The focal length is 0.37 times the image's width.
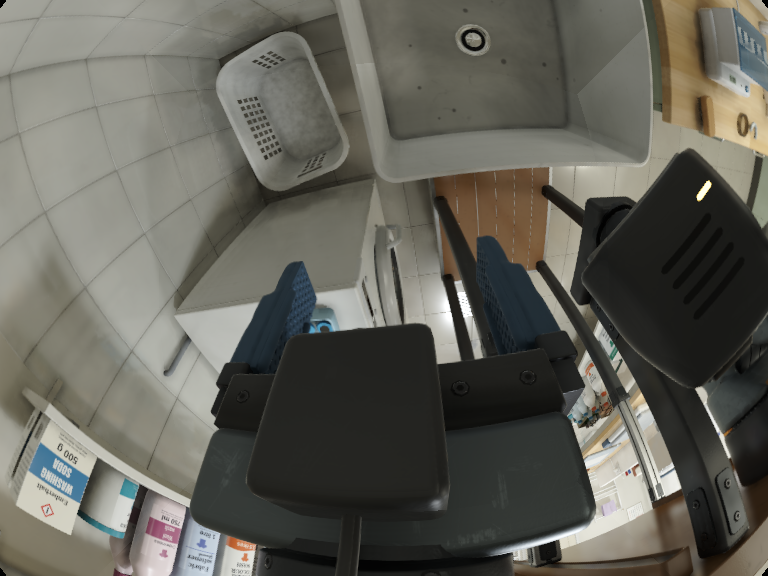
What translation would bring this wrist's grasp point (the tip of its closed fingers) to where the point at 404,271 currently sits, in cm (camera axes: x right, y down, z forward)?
(10.9, -8.1, 141.5)

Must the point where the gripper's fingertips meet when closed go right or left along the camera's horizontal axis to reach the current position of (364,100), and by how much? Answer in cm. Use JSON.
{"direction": "left", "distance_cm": 3.3}

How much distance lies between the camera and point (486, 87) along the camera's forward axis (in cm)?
56.6

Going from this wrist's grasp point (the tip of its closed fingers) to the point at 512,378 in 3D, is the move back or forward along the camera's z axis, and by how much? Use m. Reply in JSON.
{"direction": "back", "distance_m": 0.094}

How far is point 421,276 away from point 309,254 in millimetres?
939

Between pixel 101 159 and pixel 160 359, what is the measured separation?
1.859 feet

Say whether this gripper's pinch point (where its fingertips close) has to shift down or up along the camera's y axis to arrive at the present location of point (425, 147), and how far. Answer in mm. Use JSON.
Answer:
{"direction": "up", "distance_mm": 294}

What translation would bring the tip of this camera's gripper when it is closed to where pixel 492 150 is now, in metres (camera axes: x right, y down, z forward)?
(0.206, -0.255, 0.325)

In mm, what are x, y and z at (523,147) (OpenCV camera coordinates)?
(280, -282, 480)

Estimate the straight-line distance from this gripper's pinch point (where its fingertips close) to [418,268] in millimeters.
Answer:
1415

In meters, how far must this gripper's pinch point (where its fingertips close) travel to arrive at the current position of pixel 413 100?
0.64

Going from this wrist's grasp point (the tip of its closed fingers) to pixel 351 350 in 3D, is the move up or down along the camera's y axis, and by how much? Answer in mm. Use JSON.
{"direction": "down", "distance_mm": 22}

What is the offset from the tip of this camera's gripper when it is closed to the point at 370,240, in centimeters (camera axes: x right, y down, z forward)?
(-4.5, -13.3, 69.8)

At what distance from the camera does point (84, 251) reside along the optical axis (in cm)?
39.4

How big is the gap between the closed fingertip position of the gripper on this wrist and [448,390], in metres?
0.10

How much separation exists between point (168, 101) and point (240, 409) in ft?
3.67

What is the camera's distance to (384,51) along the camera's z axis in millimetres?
524

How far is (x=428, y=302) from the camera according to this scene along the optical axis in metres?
1.70

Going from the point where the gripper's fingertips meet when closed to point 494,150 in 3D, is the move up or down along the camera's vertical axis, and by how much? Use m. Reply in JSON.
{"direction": "up", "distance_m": 0.255}

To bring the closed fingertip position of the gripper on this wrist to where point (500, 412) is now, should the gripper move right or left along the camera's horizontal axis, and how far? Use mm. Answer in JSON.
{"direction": "right", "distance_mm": 23}
